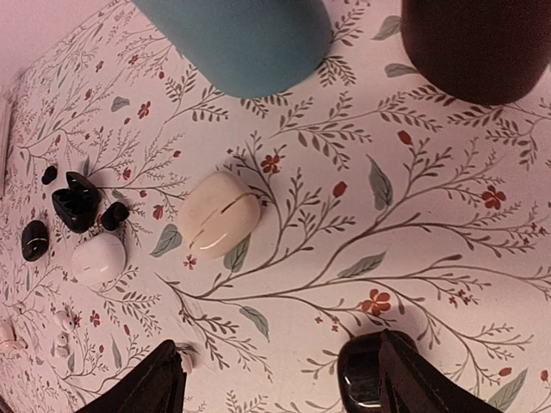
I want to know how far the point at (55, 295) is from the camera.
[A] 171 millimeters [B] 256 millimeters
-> [B] 256 millimeters
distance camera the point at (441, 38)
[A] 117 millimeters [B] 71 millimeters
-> [A] 117 millimeters
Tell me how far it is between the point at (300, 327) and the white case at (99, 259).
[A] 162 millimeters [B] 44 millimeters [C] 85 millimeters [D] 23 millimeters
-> [A] 162 millimeters
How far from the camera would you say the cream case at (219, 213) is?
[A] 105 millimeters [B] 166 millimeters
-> [B] 166 millimeters
